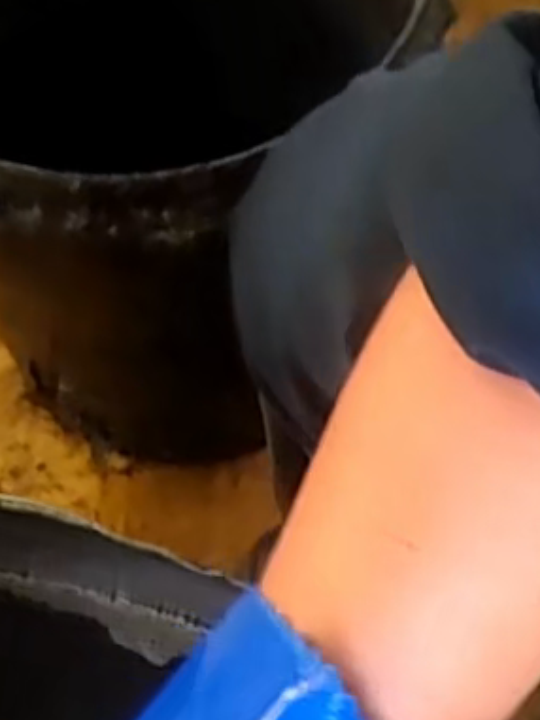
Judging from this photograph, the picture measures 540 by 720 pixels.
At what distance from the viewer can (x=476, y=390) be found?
0.223 meters

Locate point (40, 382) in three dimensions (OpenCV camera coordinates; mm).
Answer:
(-148, 15, 716)

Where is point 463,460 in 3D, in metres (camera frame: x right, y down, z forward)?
(0.040, 0.021, 0.224)

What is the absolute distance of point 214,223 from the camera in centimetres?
47.1

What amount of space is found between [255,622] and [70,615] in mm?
217

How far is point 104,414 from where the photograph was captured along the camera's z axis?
719mm

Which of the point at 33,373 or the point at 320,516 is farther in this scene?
the point at 33,373

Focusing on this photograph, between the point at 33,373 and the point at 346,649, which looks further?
the point at 33,373

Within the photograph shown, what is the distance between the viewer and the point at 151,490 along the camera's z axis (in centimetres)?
77.0

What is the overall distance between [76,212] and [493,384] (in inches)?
11.29

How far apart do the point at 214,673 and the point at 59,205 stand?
27.6 centimetres

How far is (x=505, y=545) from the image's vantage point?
0.741ft

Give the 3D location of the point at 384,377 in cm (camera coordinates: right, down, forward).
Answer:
(2.5, 0.4, 24.0)

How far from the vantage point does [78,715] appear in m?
0.413

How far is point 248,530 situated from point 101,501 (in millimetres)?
104

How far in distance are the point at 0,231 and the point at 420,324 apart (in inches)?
12.22

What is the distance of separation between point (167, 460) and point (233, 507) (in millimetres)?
58

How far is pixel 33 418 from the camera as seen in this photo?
80.0cm

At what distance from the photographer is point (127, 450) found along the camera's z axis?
77.0 centimetres

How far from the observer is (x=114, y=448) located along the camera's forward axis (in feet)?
2.543
